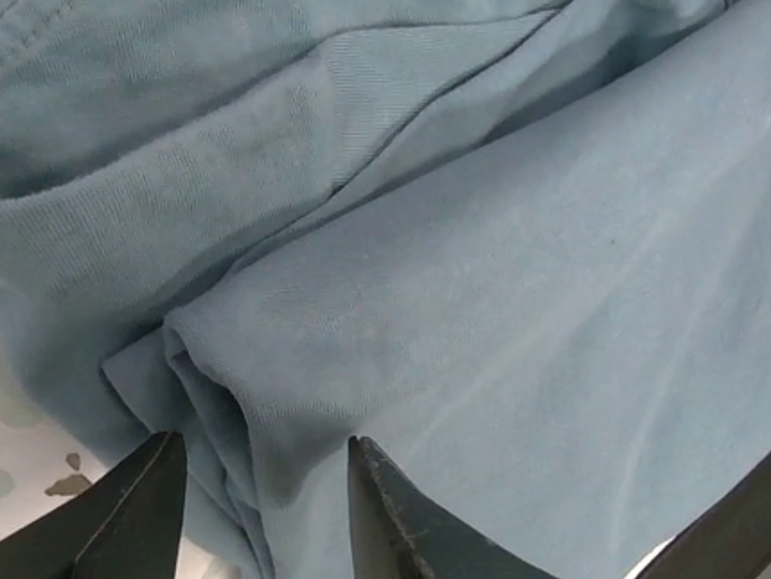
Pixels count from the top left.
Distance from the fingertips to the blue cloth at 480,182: three inches.
